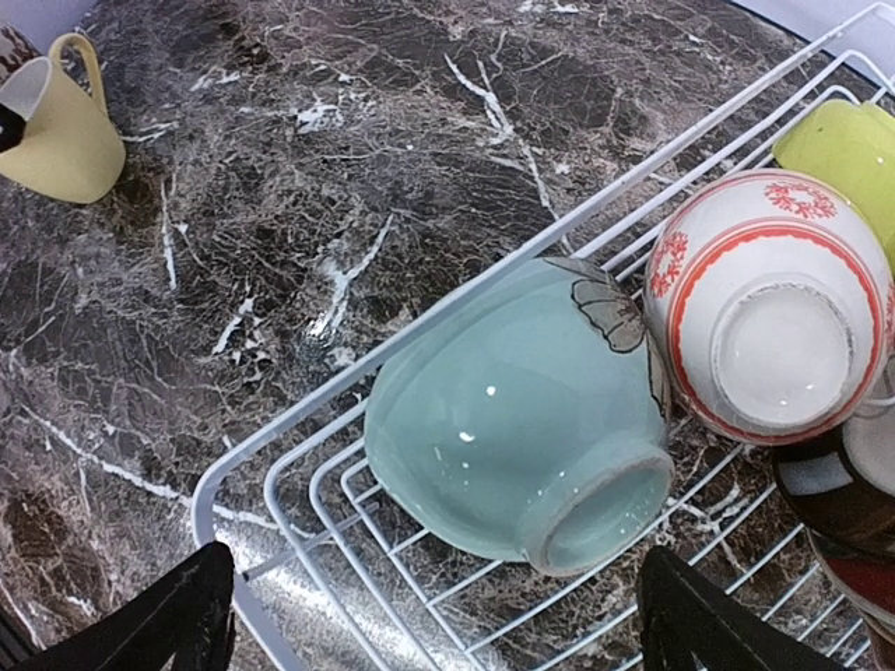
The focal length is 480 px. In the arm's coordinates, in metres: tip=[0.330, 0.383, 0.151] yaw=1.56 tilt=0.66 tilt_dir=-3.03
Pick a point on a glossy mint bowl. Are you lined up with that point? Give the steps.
Glossy mint bowl: pixel (513, 429)
Spot straight below the gripper: (451, 534)
Offset right in the image ~ 0.019 m
Offset up in the image ~ 0.033 m
Image right, in the arm's axes = (cos(yaw), sin(yaw)) = (cos(1.56), sin(1.56)) = (0.011, 1.000)
Image up, in the arm's axes = (-sin(yaw), cos(yaw)) = (-1.000, 0.011)
Move = offset right * image right + offset up * image up = 0.019 * (0.011, 1.000) + 0.033 * (-1.000, 0.011) = (-0.033, 0.019) m
New position = tip + move = (0.330, 0.383) + (-0.033, 0.019) = (0.297, 0.402) m
Distance to move = sqrt((-0.033)**2 + 0.019**2) = 0.038 m
Lined up (within 0.02 m)? 0.038 >= 0.02, so no
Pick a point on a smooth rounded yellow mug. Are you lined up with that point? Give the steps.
Smooth rounded yellow mug: pixel (70, 154)
Spot straight below the gripper: (451, 534)
Offset right in the image ~ -0.250 m
Offset up in the image ~ 0.200 m
Image right, in the arm's axes = (cos(yaw), sin(yaw)) = (cos(1.56), sin(1.56)) = (0.011, 1.000)
Image up, in the arm's axes = (-sin(yaw), cos(yaw)) = (-1.000, 0.011)
Move = offset right * image right + offset up * image up = -0.250 * (0.011, 1.000) + 0.200 * (-1.000, 0.011) = (-0.203, -0.248) m
New position = tip + move = (0.330, 0.383) + (-0.203, -0.248) = (0.127, 0.135) m
Distance to move = sqrt((-0.203)**2 + (-0.248)**2) = 0.320 m
Lined up (within 0.02 m)? 0.320 >= 0.02, so no
